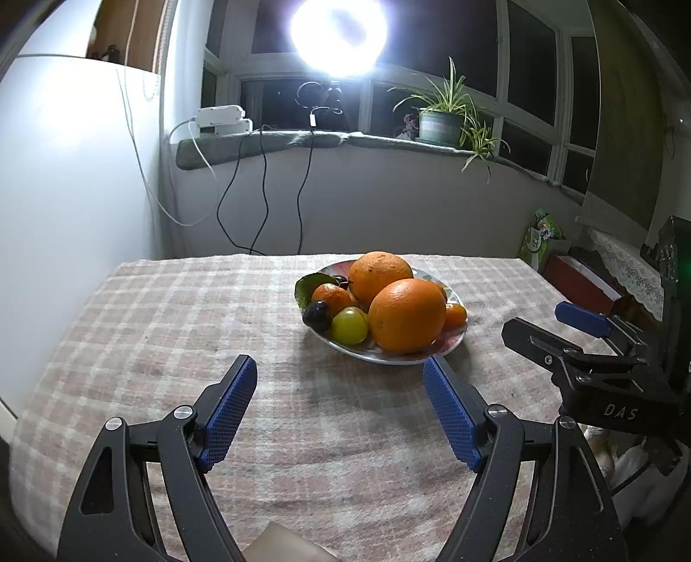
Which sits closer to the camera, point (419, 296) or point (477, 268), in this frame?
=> Point (419, 296)
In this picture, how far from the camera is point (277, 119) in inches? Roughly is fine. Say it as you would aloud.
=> Forty-seven inches
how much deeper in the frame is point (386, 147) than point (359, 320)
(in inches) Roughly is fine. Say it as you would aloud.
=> Fifteen inches
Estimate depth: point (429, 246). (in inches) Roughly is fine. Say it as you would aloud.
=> Thirty-one inches
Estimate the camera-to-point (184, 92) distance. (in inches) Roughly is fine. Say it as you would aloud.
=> Twenty-one inches
